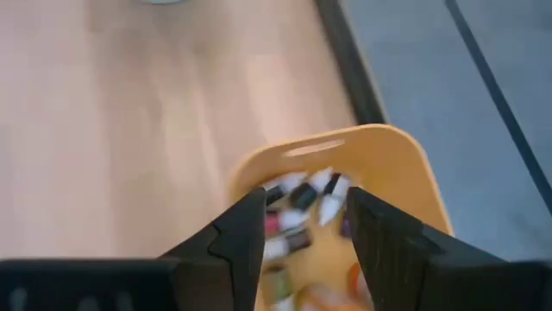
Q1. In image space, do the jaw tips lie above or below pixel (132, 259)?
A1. Above.

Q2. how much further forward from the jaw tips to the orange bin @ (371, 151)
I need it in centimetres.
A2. Roughly 12.5 cm.

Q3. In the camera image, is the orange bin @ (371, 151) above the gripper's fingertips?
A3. Yes.

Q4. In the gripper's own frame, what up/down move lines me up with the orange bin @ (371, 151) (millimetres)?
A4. Down by 25 mm.

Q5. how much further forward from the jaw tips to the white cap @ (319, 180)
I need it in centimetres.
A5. Roughly 13.0 cm.

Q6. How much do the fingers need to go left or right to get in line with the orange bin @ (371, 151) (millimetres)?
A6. Right by 69 mm.

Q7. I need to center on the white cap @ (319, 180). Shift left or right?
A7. Right.

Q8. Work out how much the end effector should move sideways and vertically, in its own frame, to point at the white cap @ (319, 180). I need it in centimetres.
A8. Right by 2.8 cm and down by 5.5 cm.

